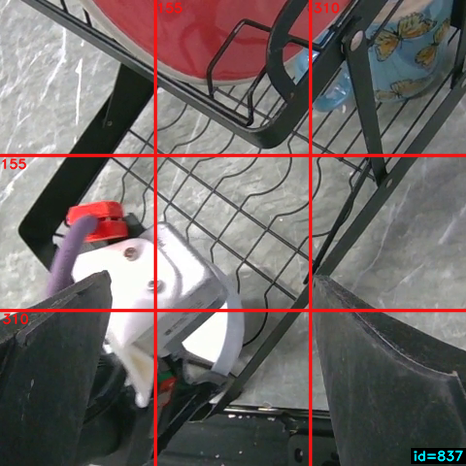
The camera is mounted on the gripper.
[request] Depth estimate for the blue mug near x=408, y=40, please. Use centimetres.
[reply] 28.9 cm.
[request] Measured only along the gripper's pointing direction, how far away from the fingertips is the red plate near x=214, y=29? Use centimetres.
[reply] 7.9 cm.
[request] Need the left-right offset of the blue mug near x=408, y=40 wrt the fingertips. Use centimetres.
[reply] Right 13.1 cm.
